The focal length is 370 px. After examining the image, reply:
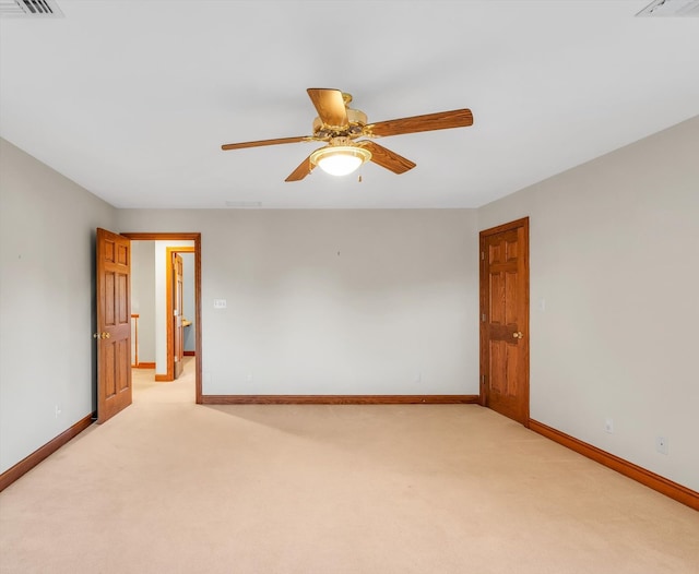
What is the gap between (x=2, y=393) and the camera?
2.63 m

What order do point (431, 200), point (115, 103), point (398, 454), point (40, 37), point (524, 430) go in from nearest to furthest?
point (40, 37)
point (115, 103)
point (398, 454)
point (524, 430)
point (431, 200)

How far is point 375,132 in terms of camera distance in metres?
1.91

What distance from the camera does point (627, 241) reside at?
2.84m

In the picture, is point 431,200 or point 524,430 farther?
point 431,200

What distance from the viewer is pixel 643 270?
271 cm

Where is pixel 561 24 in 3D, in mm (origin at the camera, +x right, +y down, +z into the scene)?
(881, -1090, 1555)

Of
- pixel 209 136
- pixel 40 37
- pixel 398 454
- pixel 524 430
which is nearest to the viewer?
pixel 40 37

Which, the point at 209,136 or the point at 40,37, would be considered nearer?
the point at 40,37

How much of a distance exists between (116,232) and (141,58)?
3.54m

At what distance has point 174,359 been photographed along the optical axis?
599cm

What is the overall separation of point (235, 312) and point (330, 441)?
82.7 inches

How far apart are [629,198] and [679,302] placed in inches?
33.7

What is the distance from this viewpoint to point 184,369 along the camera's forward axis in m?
6.87

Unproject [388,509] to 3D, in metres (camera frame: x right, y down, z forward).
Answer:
(0.25, 1.41, 2.38)

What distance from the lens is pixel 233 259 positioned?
478 cm

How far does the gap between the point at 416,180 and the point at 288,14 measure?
236cm

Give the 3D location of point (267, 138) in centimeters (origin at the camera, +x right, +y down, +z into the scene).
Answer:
(-58, -104, 262)

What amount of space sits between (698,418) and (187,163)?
408cm

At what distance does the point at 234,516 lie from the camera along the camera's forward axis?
2293 mm

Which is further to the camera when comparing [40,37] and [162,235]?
[162,235]

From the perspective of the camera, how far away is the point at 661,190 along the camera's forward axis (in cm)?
260

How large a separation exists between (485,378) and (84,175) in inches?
191
